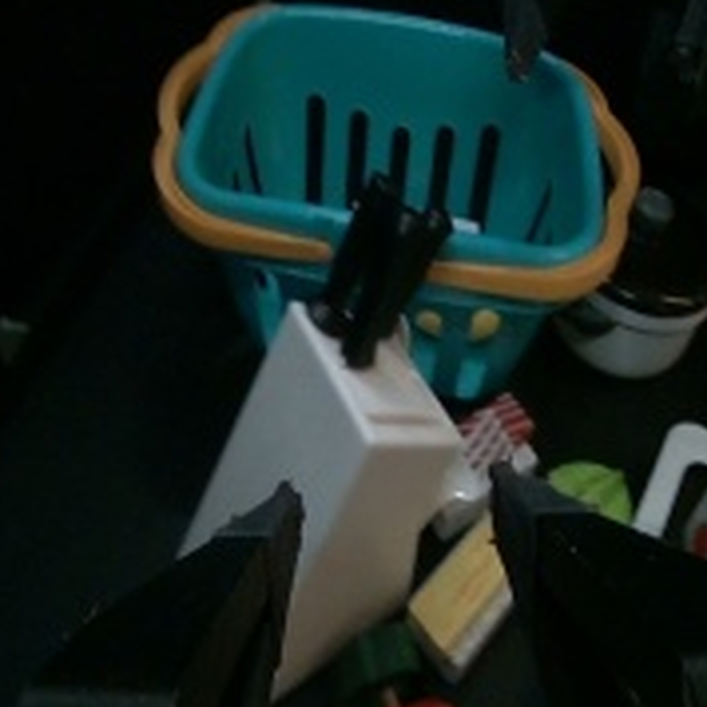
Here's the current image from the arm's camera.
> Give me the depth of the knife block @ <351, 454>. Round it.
roughly 25 cm
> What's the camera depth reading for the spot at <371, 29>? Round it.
roughly 42 cm
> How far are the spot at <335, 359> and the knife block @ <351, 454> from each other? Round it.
roughly 3 cm
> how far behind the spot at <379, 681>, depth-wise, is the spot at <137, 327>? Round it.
roughly 15 cm
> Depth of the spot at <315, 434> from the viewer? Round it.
roughly 26 cm
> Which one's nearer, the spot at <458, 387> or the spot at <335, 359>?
the spot at <335, 359>
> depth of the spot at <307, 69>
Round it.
roughly 44 cm
